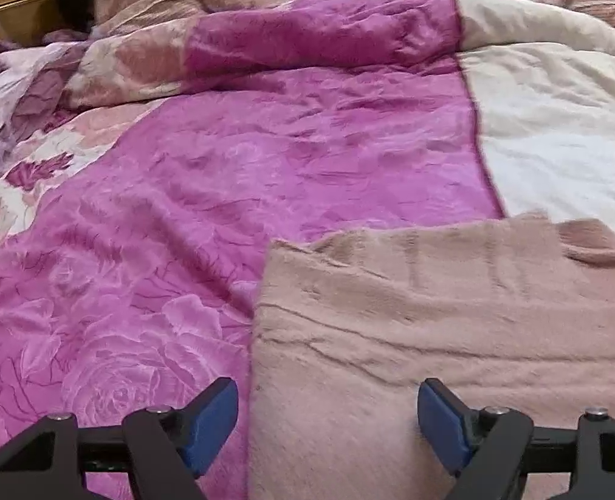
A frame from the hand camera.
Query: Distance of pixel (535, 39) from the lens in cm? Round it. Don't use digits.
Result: fifty-five centimetres
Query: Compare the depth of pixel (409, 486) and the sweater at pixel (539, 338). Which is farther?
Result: the sweater at pixel (539, 338)
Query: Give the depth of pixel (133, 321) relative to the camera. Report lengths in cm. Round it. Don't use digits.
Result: twenty-four centimetres
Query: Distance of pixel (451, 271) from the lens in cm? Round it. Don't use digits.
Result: twenty-five centimetres
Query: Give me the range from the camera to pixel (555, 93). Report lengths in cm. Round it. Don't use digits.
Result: forty-seven centimetres
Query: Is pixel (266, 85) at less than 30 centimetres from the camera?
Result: nope
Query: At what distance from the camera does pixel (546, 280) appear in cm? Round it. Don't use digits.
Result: twenty-three centimetres
